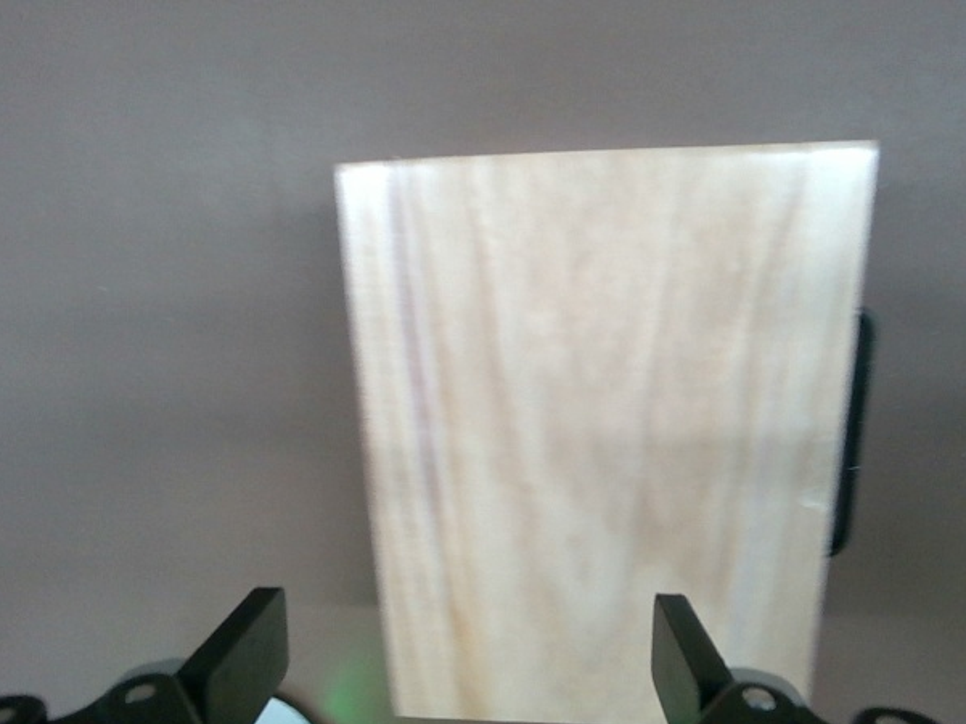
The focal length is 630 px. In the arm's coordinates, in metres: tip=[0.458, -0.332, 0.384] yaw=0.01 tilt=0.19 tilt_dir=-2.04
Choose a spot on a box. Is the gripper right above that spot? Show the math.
Box: at (603, 419)
Spot straight below the gripper: (519, 422)
Offset right in the image ≈ 0.046 m
Offset up in the image ≈ 0.003 m
Image right, in the arm's axes = (cos(yaw), sin(yaw)) = (cos(0.01), sin(0.01)) = (1.000, 0.010)
Image up, in the arm's axes = (-sin(yaw), cos(yaw)) = (-0.010, 1.000)
Move = offset right × image right + offset up × image up = 0.046 × (1.000, 0.010) + 0.003 × (-0.010, 1.000) = (0.046, 0.003) m
Target = tip + move = (0.458, -0.332) + (0.046, 0.003) = (0.504, -0.329) m
Distance to move = √(0.046² + 0.003²) = 0.046 m
Lined up (within 0.02 m)? 0.046 ≥ 0.02, so no
